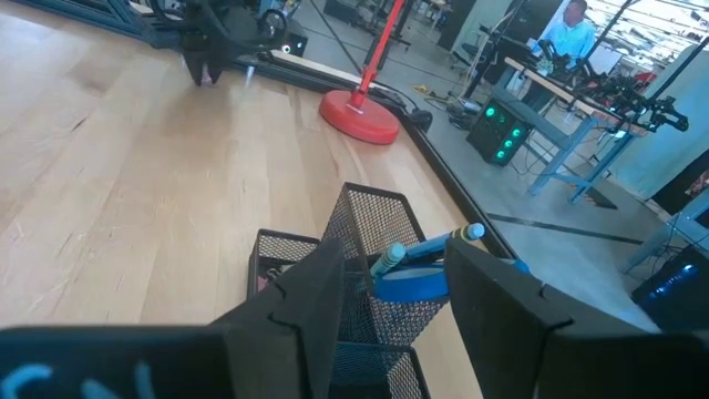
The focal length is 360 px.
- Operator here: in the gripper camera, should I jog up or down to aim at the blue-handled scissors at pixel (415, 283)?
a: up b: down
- b: down
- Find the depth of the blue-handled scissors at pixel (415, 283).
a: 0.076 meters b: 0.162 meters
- b: 0.162 meters
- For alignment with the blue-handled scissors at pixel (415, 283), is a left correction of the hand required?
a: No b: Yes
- a: No
